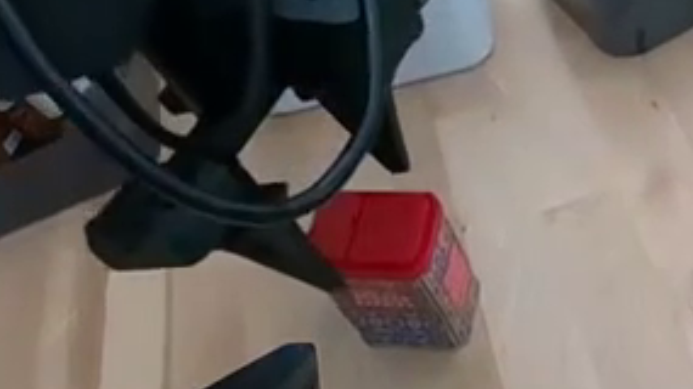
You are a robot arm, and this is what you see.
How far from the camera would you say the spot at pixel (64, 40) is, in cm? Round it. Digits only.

22

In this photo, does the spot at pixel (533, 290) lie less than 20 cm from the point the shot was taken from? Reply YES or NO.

NO

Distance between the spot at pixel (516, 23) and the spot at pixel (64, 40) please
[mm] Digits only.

385

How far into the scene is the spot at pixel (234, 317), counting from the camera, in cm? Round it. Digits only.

48

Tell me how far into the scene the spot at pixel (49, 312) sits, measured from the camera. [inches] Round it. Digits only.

21

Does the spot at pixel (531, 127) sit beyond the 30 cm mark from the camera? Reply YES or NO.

YES

